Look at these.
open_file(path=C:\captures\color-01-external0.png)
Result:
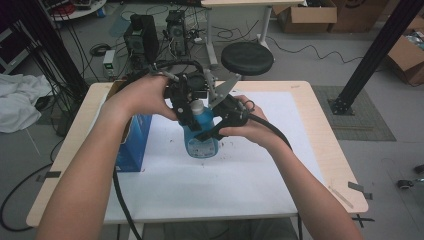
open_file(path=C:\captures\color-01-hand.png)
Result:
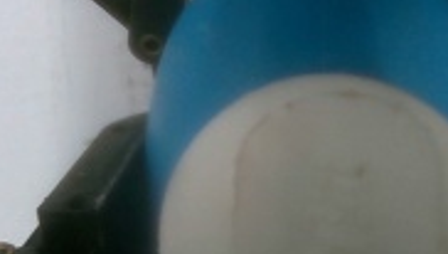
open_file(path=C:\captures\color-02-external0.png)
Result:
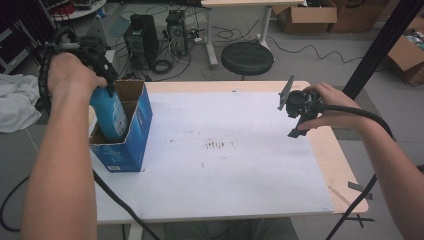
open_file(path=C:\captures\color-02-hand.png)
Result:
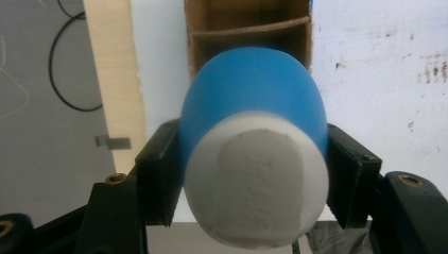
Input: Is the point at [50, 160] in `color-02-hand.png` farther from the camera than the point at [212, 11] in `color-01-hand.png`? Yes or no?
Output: yes
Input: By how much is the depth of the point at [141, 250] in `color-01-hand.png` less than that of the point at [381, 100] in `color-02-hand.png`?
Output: 0.232 m
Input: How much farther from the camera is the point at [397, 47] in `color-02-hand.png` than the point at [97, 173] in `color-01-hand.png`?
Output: 0.225 m
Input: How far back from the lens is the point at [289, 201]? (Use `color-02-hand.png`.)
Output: around 0.068 m
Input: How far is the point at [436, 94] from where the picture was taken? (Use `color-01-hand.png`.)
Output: around 0.079 m
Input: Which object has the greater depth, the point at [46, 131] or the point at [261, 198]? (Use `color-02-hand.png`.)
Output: the point at [46, 131]
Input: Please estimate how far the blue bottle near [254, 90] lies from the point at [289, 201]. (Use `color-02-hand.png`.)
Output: around 0.037 m
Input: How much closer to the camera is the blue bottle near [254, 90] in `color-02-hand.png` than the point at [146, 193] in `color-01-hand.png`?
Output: 0.031 m
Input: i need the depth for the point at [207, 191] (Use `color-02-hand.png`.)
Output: around 0.069 m
